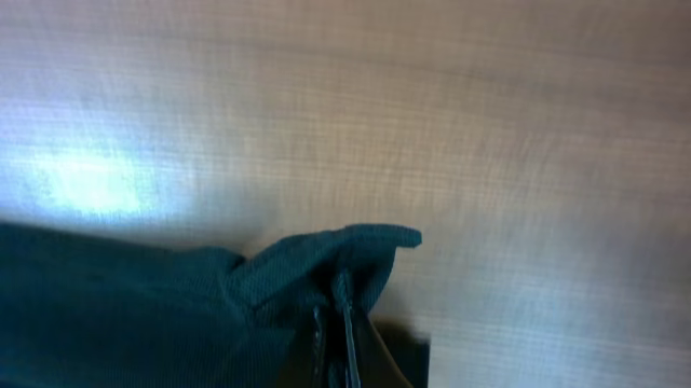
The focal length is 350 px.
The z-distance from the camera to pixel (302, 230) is 0.184 metres.
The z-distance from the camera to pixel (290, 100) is 0.194 metres.
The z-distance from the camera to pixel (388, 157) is 0.189 metres.
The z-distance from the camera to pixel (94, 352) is 0.179 metres.
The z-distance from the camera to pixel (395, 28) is 0.199 metres.
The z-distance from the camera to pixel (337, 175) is 0.188 metres.
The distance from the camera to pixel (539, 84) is 0.193 metres.
